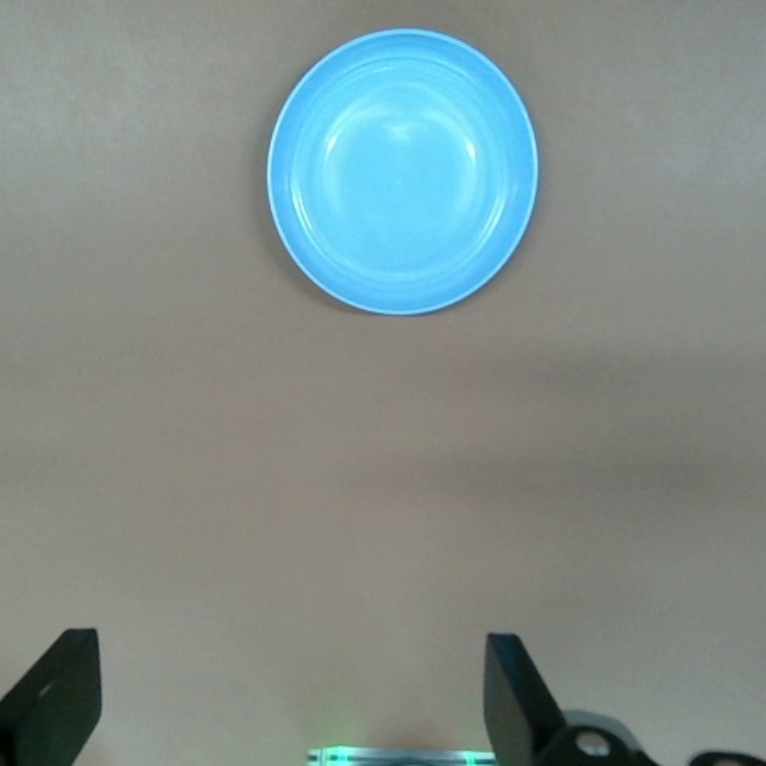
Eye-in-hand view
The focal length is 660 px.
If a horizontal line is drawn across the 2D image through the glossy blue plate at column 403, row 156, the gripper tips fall below it.
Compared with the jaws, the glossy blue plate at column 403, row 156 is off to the right.
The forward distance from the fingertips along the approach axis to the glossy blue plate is 34.9 cm.
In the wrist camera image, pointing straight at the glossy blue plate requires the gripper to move up.
